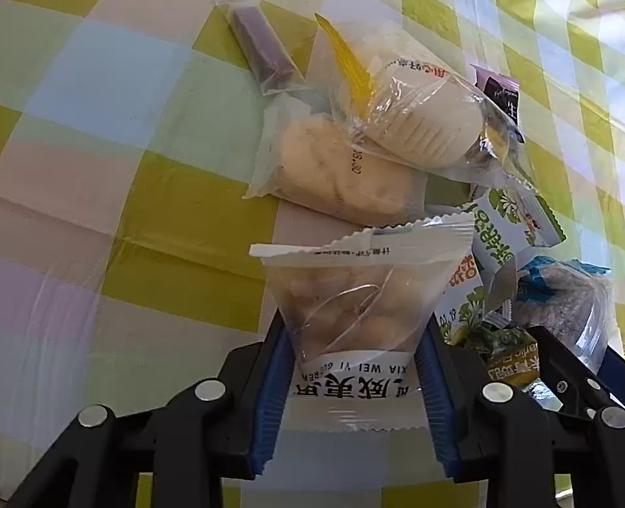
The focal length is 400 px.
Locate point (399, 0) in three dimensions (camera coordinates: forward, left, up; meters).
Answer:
(0.239, -0.060, 0.182)

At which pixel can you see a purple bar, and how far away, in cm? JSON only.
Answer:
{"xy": [261, 45], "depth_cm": 16.2}

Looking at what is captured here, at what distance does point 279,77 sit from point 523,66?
0.26 meters

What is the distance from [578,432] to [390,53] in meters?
0.13

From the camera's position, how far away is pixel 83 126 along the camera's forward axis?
129 mm

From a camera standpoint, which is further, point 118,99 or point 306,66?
point 306,66

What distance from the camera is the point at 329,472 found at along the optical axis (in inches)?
5.25

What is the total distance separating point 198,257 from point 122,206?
0.03 metres

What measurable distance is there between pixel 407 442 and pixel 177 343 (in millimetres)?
99

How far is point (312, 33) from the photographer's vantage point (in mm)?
190

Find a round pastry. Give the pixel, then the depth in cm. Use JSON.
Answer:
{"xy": [419, 113], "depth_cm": 13.4}

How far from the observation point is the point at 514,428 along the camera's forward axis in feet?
0.21

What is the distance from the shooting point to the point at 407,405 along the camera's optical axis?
11.1cm

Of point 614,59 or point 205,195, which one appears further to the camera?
point 614,59

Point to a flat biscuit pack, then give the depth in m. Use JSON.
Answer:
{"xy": [328, 164], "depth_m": 0.150}

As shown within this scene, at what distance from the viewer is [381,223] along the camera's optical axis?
159mm

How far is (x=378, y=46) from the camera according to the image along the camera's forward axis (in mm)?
134

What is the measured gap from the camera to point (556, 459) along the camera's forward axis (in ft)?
0.20

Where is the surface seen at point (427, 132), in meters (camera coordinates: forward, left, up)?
(0.142, -0.043, 0.046)
